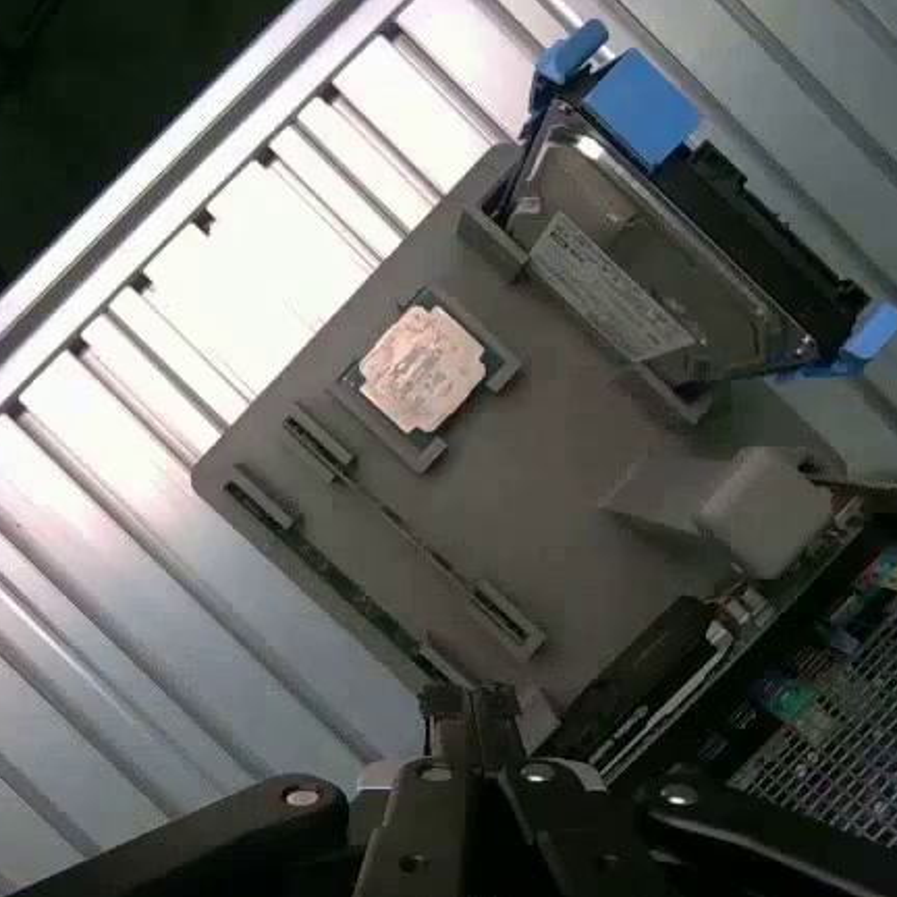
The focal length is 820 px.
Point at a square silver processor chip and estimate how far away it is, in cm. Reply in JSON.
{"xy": [424, 368], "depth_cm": 35.4}
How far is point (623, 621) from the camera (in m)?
0.356
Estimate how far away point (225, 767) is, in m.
0.367
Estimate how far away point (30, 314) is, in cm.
36.6
